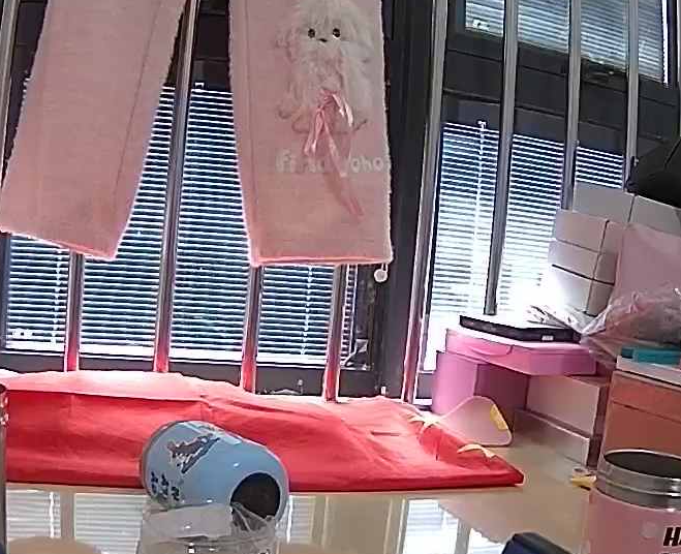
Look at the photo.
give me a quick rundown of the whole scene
A shiny surface holds several cups and a spread of red fabric, with a stack of boxes on the right. Behind it, pink fuzzy clothing with a fluffy animal design hangs in front of metal bars and windows with blinds.
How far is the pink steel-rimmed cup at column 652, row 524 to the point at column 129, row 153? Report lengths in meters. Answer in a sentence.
I get 0.808 m.
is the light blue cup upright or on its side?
It's lying on its side with its dark opening facing right and toward the camera.
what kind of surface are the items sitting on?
They're on a glossy, beige tabletop that reflects the window.
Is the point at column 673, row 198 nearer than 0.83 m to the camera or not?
no
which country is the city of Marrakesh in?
Marrakesh is in Morocco.
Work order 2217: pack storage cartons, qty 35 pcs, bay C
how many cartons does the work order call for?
35 pcs
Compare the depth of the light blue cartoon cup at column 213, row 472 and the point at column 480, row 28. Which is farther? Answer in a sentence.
The point at column 480, row 28 is the more distant one.
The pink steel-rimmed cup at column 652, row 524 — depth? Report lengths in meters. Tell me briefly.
0.421 m, roughly.
